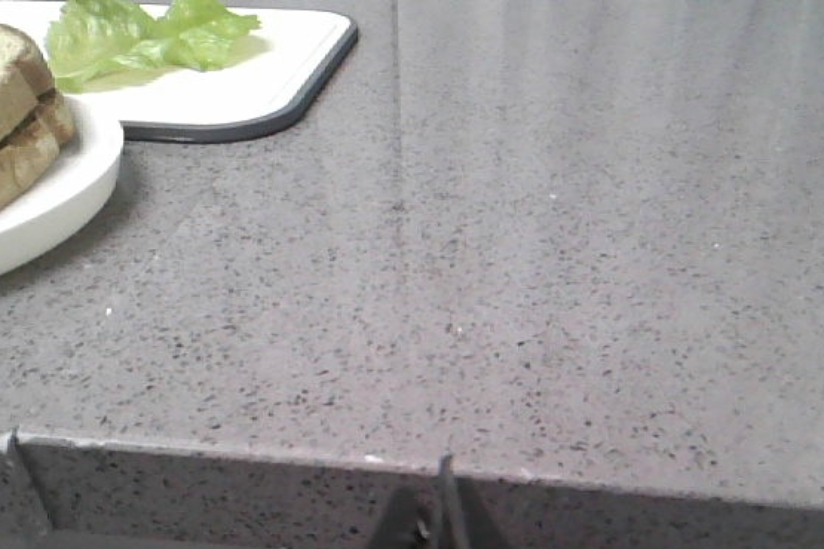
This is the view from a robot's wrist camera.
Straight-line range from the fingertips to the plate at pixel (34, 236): 206 mm.
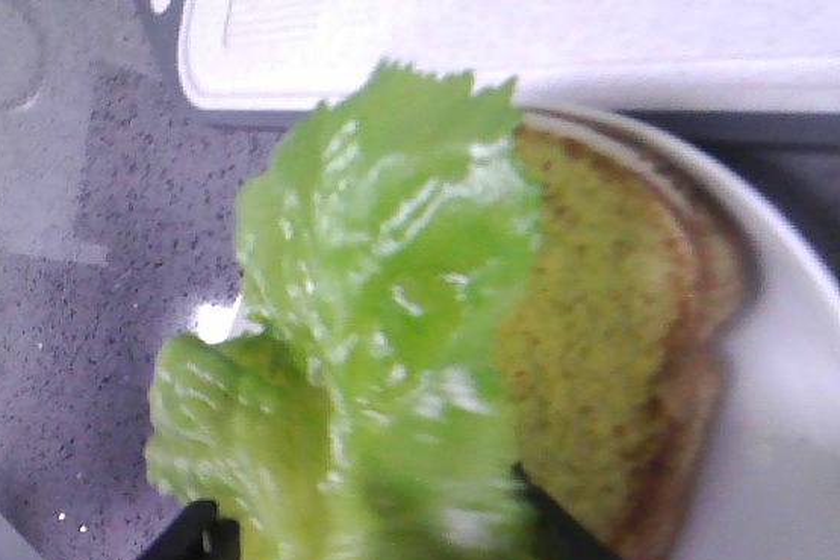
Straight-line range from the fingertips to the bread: 65 mm.
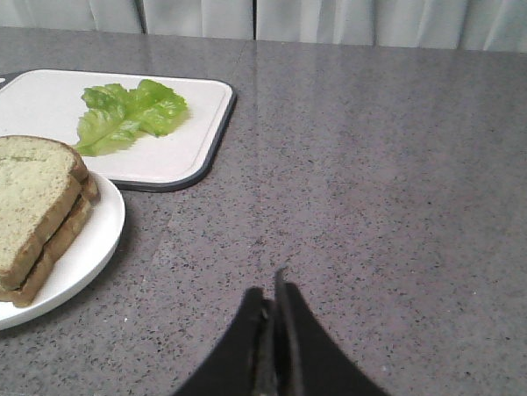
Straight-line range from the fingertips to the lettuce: 431 mm.
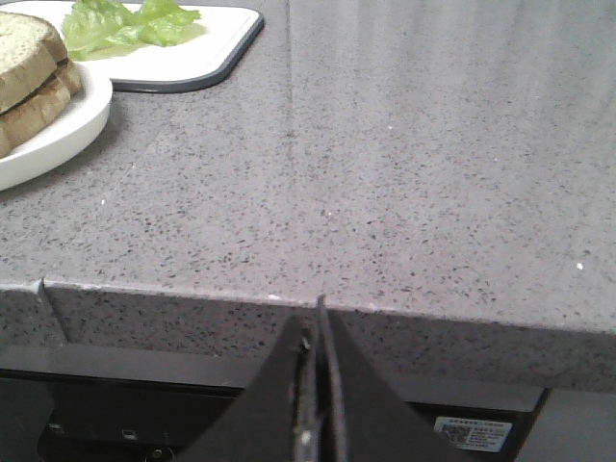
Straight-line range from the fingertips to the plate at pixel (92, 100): 266 mm.
